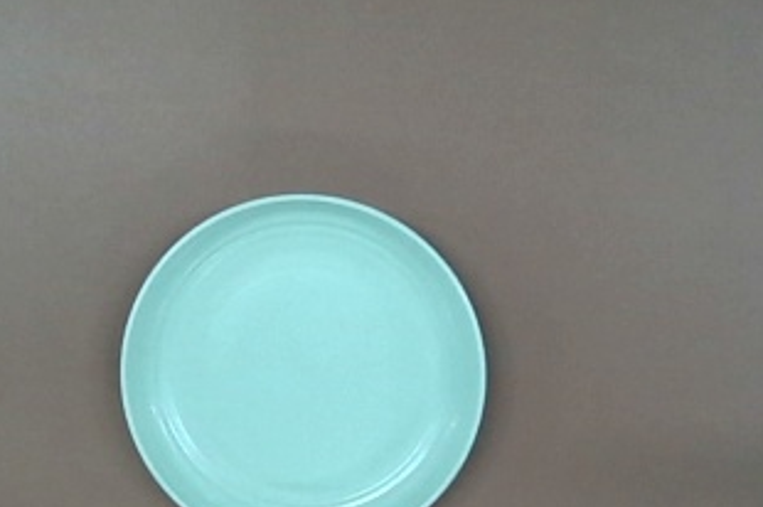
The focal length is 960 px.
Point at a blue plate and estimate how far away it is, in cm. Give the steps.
Pixel: (303, 363)
Edges: (121, 374), (483, 374)
Apparent span = 483 - 121 = 362 px
Actual span ≈ 19.7 cm
Distance from the camera = focal length × actual span / apparent span = 960 × 19.7 / 362 = 52.2 cm
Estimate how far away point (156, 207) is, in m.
0.532
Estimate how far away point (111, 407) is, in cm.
55.1
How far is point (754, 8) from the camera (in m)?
0.501
